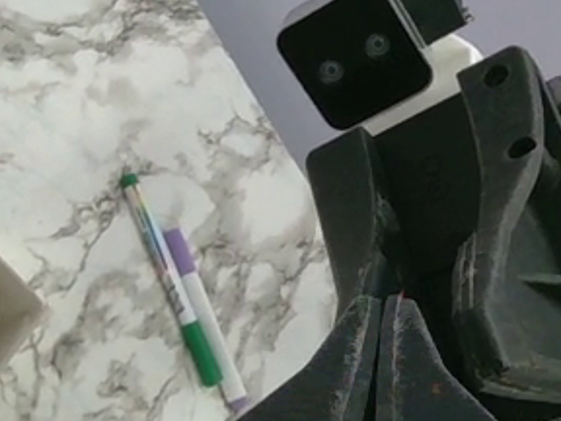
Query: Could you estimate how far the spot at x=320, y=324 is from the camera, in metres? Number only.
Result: 0.664
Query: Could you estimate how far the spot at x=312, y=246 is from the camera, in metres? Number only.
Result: 0.691
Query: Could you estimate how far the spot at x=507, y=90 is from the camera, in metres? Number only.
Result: 0.225
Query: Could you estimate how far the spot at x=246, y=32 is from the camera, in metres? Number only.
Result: 0.708
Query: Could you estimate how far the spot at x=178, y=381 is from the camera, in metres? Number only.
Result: 0.530
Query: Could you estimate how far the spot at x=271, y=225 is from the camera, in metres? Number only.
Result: 0.659
